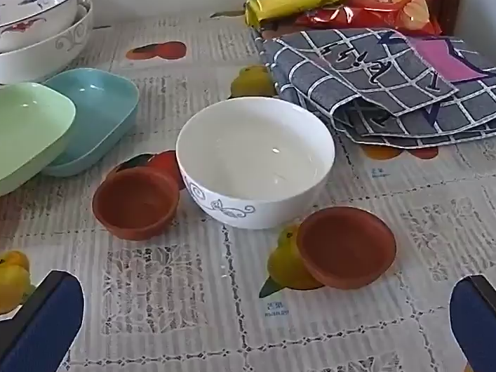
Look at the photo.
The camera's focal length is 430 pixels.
Would it be a mistake to say the brown bowl at pixel column 346, row 246 is bigger than the white bowl at pixel column 252, row 157? Answer: yes
To push the brown bowl at pixel column 346, row 246 aside, should the gripper travel along the left or right part of the frame? Answer: right
If the brown bowl at pixel column 346, row 246 were used as a stand-in for the size of the white bowl at pixel column 252, row 157, would that underestimate or overestimate the size of the white bowl at pixel column 252, row 157? Answer: underestimate
